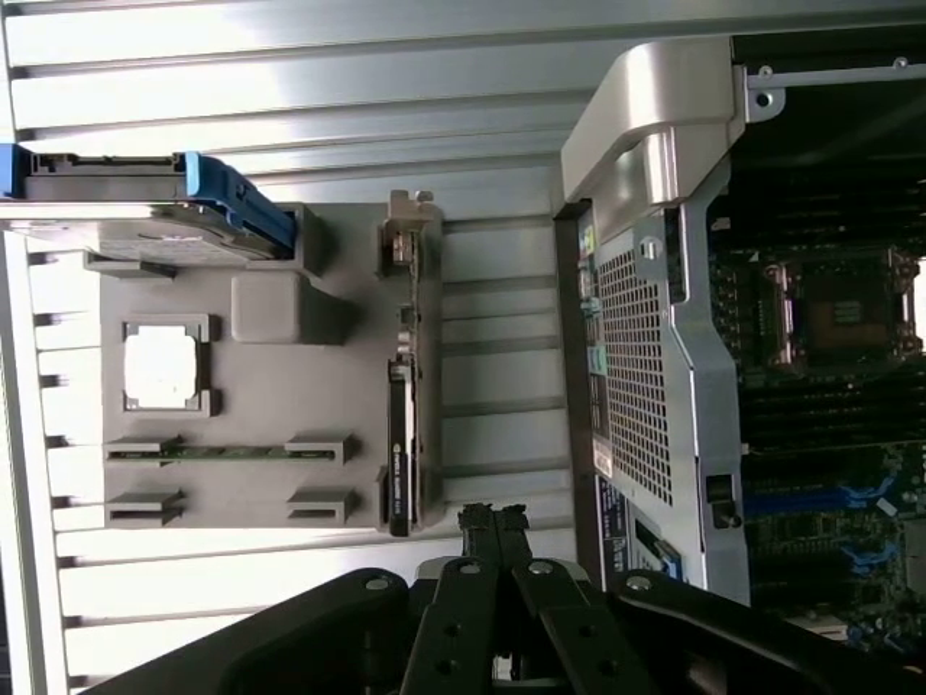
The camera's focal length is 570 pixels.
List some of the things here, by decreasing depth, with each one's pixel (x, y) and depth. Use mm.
1. gray plastic block: [307, 507]; 343 mm
2. gray plastic block: [342, 448]; 339 mm
3. gray plastic block: [156, 508]; 336 mm
4. gray plastic block: [123, 270]; 324 mm
5. gray plastic block: [266, 306]; 223 mm

